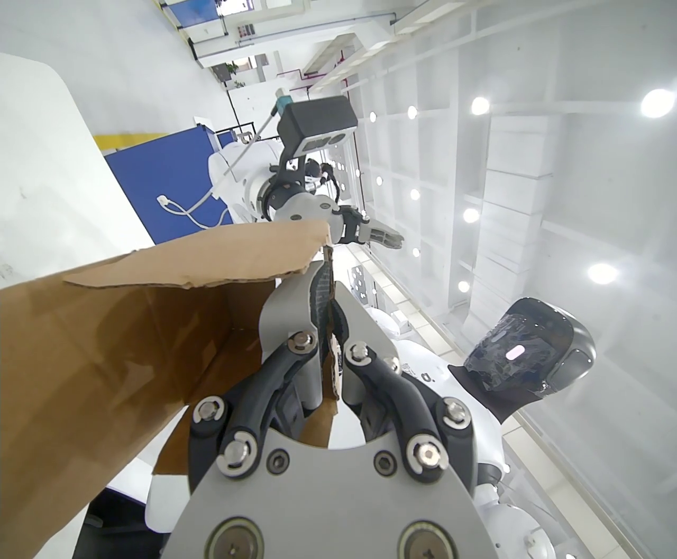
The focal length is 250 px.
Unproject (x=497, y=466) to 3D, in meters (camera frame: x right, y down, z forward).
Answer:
(0.275, 0.295, 0.392)

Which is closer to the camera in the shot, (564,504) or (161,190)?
(161,190)

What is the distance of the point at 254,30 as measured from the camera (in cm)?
483.6

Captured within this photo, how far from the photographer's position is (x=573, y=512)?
3.349m

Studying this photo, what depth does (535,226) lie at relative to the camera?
3.501m

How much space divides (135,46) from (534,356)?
171.58 inches

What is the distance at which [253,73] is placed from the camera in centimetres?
607.6

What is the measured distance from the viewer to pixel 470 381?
522 millimetres

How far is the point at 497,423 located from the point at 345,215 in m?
0.489

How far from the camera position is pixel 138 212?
1.419 m

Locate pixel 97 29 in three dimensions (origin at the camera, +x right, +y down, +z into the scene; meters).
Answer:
(-1.992, -2.198, 1.859)

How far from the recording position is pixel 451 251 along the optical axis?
16.419ft

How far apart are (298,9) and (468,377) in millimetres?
6971

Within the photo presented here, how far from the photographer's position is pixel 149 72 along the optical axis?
9.098ft

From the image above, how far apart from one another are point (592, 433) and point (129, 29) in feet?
25.521

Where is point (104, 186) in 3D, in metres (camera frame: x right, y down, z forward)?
(-0.521, -0.232, 0.556)

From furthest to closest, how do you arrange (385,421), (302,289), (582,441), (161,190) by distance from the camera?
(582,441)
(161,190)
(302,289)
(385,421)

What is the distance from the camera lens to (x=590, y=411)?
3.230 meters

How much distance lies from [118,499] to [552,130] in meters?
4.688

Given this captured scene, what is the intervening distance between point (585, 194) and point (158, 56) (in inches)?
226.62

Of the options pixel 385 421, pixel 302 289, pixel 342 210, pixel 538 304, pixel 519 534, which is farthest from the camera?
pixel 538 304

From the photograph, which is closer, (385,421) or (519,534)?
(385,421)
